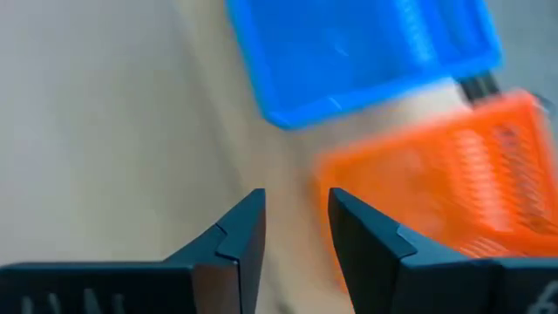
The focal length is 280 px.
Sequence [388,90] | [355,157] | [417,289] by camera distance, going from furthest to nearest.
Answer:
1. [355,157]
2. [388,90]
3. [417,289]

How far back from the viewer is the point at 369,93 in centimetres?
18.6

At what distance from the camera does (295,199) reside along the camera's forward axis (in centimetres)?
24.7

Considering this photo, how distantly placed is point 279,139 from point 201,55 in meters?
0.10

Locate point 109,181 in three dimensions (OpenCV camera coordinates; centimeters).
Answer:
(-12.6, 1.7, 21.0)

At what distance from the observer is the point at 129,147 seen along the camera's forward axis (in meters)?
0.21

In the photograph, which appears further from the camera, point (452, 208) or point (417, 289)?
point (452, 208)

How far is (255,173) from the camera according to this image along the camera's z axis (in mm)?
237

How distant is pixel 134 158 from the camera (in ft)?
0.70

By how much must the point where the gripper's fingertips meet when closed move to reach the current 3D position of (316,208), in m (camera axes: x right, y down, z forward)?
(0.022, 0.025, 0.141)

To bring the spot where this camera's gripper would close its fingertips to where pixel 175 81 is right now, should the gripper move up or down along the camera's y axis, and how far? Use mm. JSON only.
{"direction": "up", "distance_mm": 80}

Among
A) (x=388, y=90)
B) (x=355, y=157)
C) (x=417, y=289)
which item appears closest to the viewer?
(x=417, y=289)

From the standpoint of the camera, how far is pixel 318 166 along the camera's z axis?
0.830 ft

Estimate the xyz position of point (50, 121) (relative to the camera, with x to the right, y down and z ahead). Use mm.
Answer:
(-168, -27, 207)

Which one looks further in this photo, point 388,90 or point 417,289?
point 388,90

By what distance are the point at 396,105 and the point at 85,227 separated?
28.2 cm

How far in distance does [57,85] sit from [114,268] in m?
0.24

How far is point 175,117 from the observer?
0.22 meters

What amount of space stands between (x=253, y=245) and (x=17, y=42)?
9.90 inches

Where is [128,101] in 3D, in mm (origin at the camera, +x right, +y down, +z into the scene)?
(-117, -44, 219)

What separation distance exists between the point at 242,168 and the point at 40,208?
0.477 feet

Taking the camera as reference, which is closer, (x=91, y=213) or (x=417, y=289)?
(x=417, y=289)

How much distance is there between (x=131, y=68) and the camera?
22.3 centimetres

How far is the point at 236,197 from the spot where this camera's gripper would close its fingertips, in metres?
0.13

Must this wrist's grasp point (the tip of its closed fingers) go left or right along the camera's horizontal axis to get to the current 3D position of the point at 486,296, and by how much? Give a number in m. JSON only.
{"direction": "right", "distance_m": 0.019}

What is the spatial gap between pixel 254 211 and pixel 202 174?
0.15m

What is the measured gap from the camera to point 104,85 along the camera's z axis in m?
0.22
